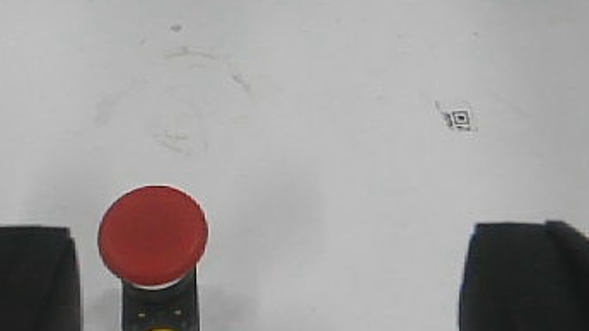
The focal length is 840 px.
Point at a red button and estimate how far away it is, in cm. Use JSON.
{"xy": [151, 241], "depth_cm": 29.3}
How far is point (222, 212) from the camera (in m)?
0.392
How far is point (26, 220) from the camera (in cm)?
38.1
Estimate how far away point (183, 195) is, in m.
0.307
